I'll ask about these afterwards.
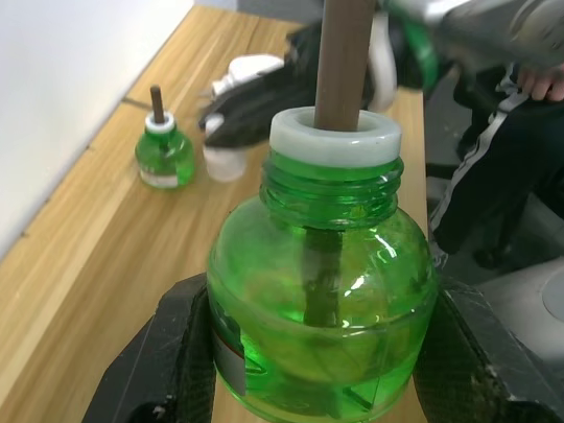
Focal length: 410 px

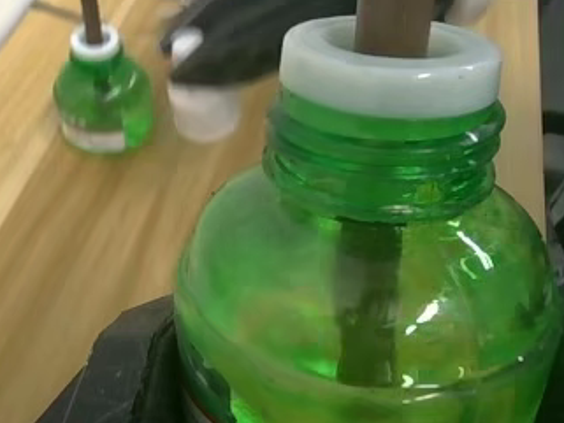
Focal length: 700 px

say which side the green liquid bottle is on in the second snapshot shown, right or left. left
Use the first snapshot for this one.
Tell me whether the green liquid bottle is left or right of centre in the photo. left
